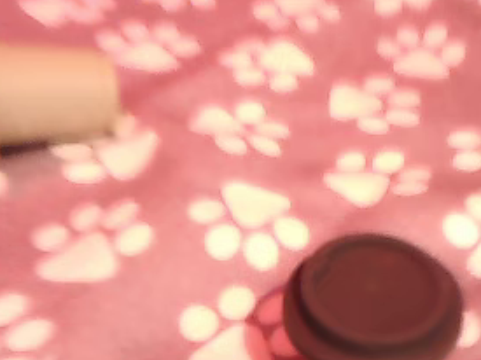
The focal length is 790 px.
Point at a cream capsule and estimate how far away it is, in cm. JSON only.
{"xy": [35, 95], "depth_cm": 22.5}
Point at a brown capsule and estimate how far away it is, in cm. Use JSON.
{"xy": [371, 334], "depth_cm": 14.5}
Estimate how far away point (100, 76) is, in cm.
23.3
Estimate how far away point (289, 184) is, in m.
0.23
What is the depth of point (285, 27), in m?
0.30
